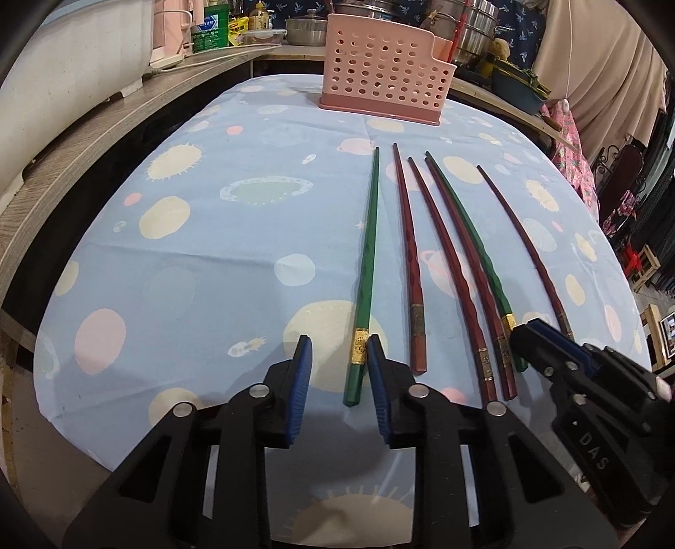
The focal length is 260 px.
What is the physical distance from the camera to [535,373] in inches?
4.96

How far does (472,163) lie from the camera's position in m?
0.268

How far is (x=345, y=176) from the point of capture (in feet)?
0.699

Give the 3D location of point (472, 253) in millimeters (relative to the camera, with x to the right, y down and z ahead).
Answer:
(101, -16, 176)

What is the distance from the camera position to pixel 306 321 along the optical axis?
136 mm

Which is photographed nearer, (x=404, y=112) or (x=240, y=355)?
(x=240, y=355)

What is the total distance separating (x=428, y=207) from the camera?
0.202 metres

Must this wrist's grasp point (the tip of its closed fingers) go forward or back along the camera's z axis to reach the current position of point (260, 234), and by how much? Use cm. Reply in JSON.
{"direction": "forward", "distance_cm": 3.6}

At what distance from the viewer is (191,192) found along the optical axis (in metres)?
0.186

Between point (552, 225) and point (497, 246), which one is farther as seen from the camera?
point (552, 225)

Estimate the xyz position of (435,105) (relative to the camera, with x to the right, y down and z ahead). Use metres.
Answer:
(0.146, -0.252, 0.310)

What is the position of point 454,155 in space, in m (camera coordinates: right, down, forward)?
(0.143, -0.145, 0.271)

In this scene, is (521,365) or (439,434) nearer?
(439,434)

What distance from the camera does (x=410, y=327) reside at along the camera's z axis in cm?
14.0

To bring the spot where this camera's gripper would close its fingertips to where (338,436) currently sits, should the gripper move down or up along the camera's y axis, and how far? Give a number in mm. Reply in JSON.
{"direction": "down", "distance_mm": 40}

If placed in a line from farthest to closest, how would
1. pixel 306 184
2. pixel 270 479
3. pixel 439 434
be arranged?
pixel 306 184
pixel 270 479
pixel 439 434

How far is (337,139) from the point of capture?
0.253 metres

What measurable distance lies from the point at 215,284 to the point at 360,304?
8.6 cm

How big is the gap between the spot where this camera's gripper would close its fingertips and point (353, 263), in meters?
0.052

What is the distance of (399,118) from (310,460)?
393 millimetres

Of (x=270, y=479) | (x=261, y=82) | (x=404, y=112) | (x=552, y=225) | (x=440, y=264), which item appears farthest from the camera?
(x=261, y=82)

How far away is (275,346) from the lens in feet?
0.413

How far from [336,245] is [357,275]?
0.026 m

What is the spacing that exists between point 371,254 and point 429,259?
41 mm

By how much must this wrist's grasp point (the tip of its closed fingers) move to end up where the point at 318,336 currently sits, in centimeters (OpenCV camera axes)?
(-1.0, -0.2, 0.2)

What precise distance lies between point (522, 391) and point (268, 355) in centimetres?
15.3

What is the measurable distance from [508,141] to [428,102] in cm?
20.0
